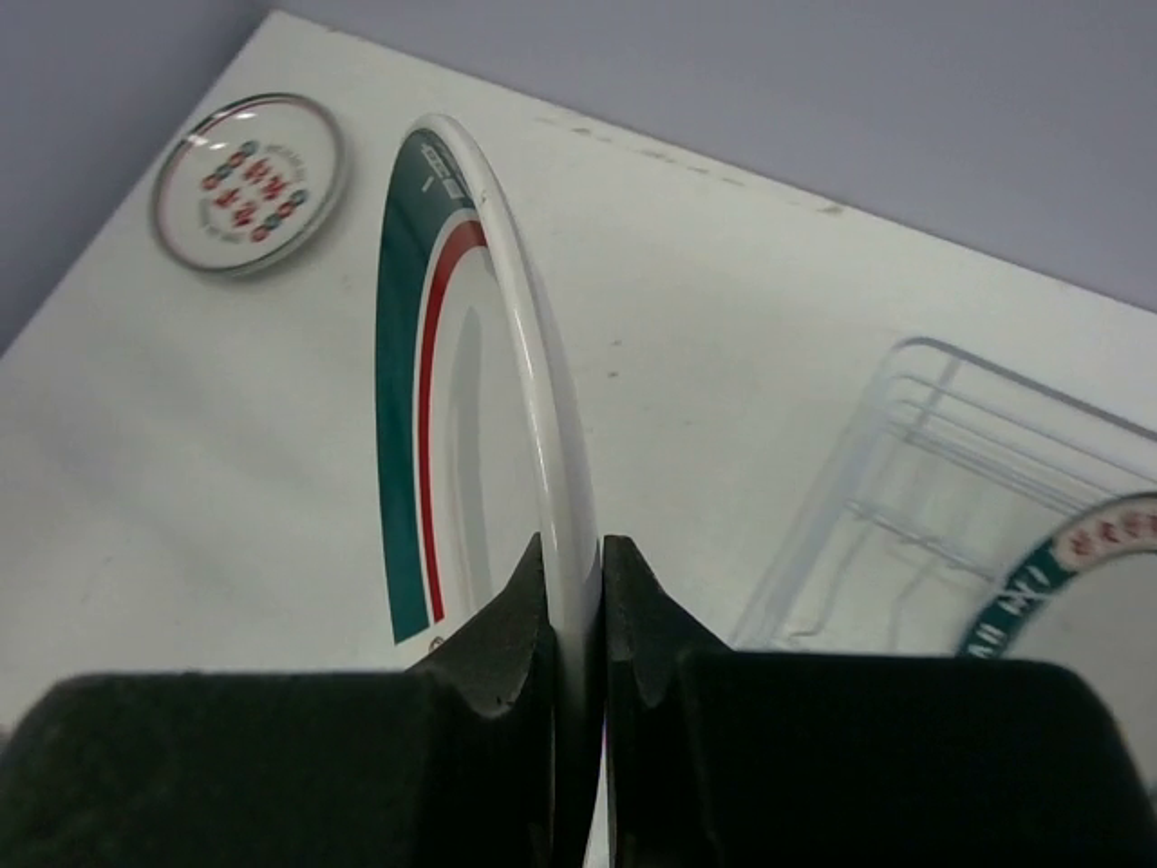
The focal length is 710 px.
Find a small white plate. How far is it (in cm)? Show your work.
Position in the image: (250, 181)
Endpoints: (175, 258), (325, 108)
Size in the image = sqrt((325 - 175)^2 + (258 - 108)^2) = 212 px
Physical size ≈ 20.0 cm
Distance from the camera = focal length * physical size / size in the image = 710 * 20.0 / 212 = 67.0 cm
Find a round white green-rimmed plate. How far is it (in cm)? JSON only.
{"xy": [479, 492], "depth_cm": 22.0}
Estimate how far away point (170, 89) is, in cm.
75.7
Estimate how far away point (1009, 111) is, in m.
0.414
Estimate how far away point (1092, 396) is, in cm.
47.2
